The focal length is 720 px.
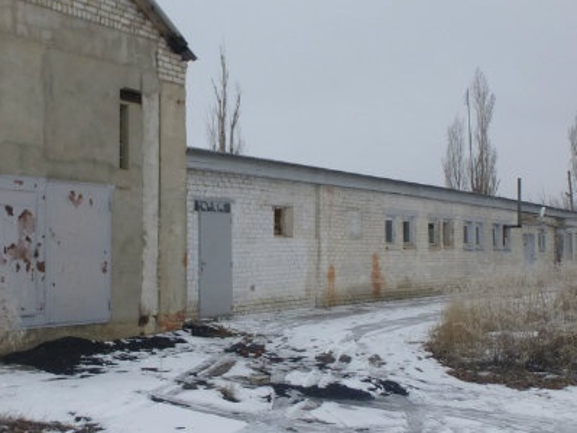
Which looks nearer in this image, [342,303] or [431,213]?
[342,303]

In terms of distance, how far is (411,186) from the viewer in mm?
22784

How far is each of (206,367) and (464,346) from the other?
12.3 feet

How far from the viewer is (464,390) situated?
8.68 metres

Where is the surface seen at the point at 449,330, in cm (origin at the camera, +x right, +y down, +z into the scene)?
(233, 169, 1106)

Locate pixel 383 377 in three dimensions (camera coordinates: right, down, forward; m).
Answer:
(1.16, 1.99, 9.15)

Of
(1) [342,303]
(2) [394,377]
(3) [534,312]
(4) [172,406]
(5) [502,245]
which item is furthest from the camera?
(5) [502,245]

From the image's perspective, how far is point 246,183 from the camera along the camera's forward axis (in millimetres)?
16178

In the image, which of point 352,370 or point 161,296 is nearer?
point 352,370

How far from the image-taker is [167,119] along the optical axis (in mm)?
12271

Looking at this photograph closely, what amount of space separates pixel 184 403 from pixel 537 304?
600cm

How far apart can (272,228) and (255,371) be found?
7.76 m

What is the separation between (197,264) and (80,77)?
514 centimetres

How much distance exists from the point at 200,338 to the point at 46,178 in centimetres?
379

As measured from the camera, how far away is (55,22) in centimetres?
1028

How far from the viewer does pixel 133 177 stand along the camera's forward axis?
451 inches

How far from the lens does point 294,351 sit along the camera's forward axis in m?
11.1

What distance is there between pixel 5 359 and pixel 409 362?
5.46 m

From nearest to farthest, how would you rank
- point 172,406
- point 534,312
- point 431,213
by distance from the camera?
point 172,406, point 534,312, point 431,213

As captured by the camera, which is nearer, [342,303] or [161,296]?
[161,296]

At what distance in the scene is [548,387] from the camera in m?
8.78

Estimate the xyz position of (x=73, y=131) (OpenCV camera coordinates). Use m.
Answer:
(-3.19, -1.27, 10.40)

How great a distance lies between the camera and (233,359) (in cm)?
999
